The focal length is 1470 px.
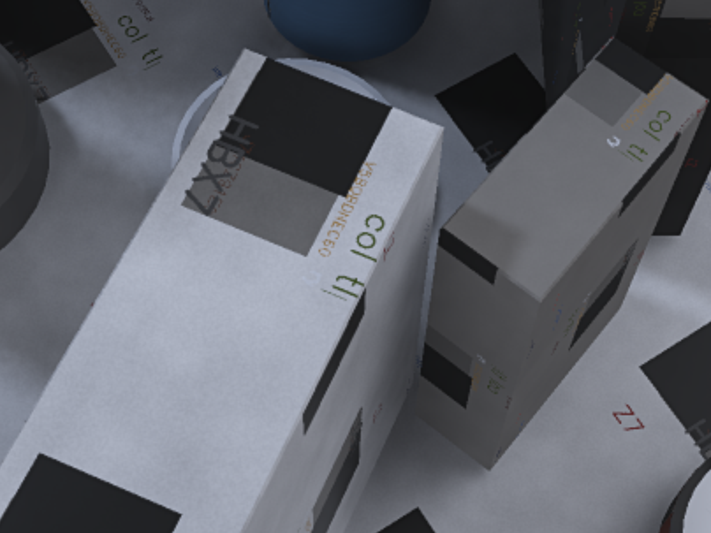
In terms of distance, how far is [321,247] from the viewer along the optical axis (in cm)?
39.1

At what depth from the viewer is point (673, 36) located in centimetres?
48.3

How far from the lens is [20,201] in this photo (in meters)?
0.602

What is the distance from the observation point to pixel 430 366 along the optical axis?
532mm

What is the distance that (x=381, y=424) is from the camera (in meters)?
0.543

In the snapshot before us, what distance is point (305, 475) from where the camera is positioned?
1.367 feet

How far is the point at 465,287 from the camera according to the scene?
0.456m

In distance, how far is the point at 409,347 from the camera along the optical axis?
0.533m

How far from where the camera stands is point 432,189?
0.433 metres
